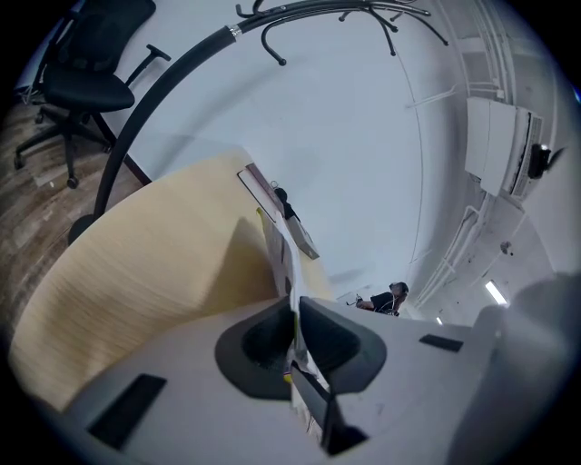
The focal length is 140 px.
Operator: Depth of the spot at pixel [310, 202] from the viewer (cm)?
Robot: 105.6 centimeters
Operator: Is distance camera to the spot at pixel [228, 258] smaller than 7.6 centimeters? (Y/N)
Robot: N
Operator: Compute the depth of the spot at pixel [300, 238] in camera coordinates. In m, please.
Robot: 0.644 meters
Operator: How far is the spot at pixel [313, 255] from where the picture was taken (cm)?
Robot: 75.8 centimeters
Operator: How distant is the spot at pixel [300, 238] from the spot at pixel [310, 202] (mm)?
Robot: 495 millimeters
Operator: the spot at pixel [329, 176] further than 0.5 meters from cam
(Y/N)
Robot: Y
